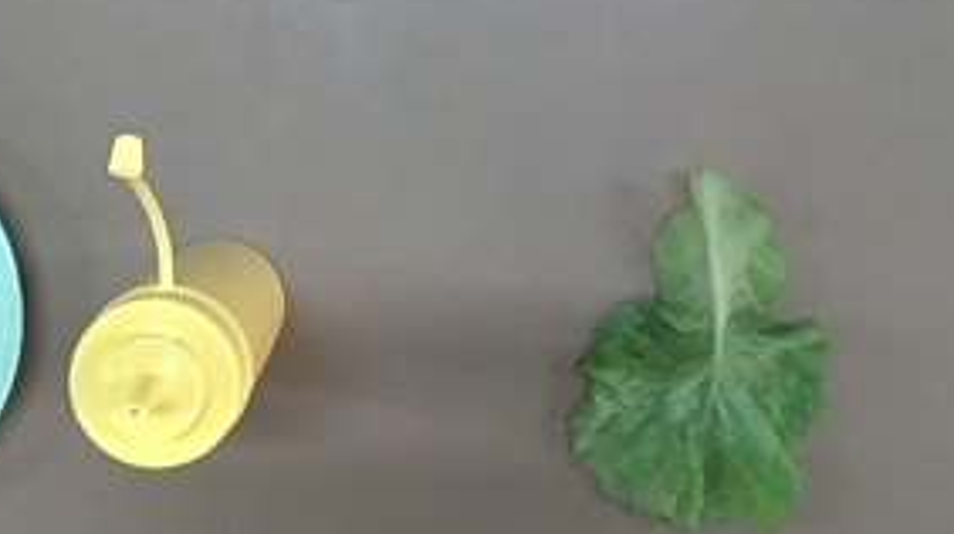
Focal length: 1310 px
- If this photo were printed on thin paper and held up to a light, would the green lettuce leaf look to the right or left of the yellow squeeze bottle at column 164, row 373 when seen from the front?
= right
- Suppose a camera move to centre the green lettuce leaf is too small. Which side of centre will the green lettuce leaf still be on, right or left?
= right
